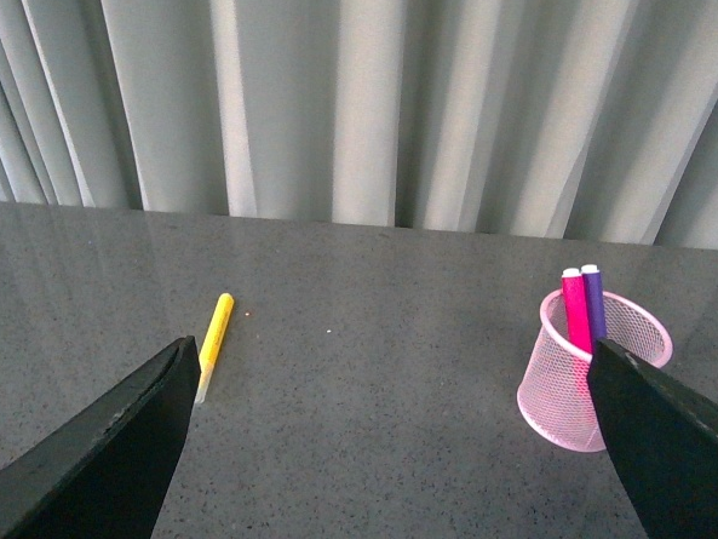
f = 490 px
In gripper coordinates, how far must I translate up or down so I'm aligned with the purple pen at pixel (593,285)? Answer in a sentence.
The up/down move of the end effector in its own frame that lines it up with the purple pen at pixel (593,285) is 12.7 centimetres down.
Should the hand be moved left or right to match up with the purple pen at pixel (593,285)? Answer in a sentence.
In this image, the purple pen at pixel (593,285) sits on the gripper's right.
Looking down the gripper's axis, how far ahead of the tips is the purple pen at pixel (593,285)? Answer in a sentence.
Along the gripper's pointing direction, the purple pen at pixel (593,285) lies ahead of the fingertips by 21.9 centimetres.
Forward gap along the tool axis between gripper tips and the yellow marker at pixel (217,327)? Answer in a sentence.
Only counting the approach direction, the yellow marker at pixel (217,327) is forward of the fingertip plane by 28.3 centimetres.
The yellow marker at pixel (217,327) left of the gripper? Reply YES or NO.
YES
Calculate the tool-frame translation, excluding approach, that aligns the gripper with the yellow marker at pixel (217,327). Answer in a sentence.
To line the gripper up with the yellow marker at pixel (217,327) in its own frame, it should move 12.9 centimetres to the left and 21.7 centimetres down.
